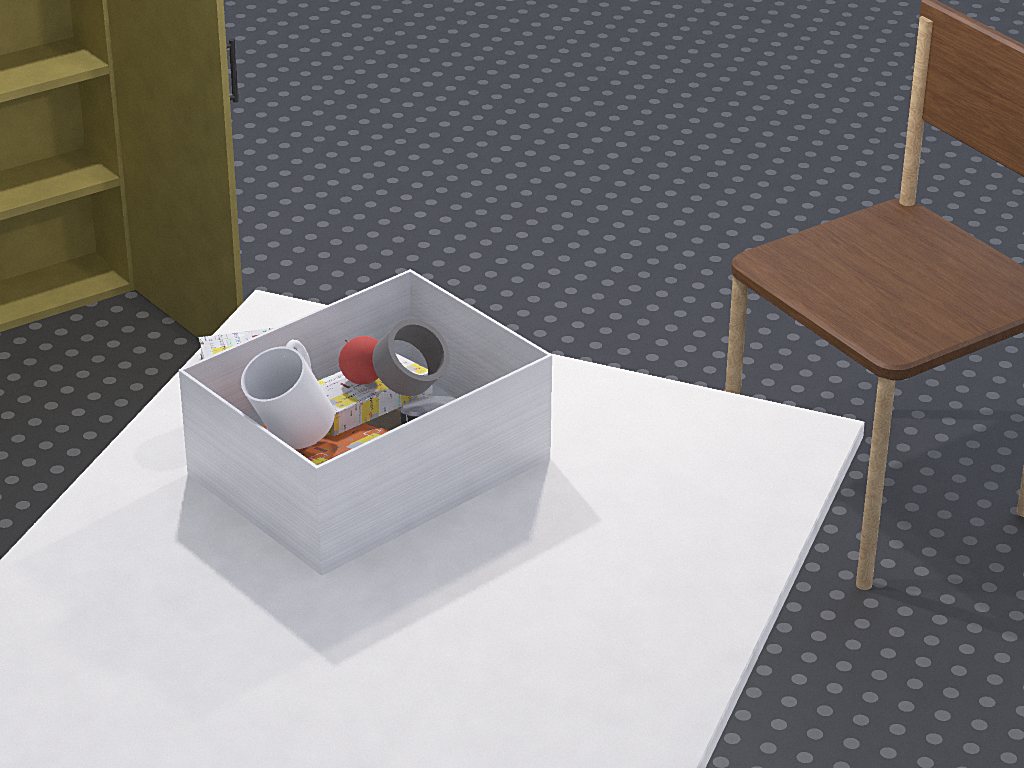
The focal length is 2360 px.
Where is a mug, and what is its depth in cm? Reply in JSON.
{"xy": [288, 395], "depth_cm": 302.9}
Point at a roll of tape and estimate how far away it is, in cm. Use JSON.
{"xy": [395, 369], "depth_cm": 313.4}
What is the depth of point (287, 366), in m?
3.109
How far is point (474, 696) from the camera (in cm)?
284.8
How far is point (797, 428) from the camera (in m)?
3.331
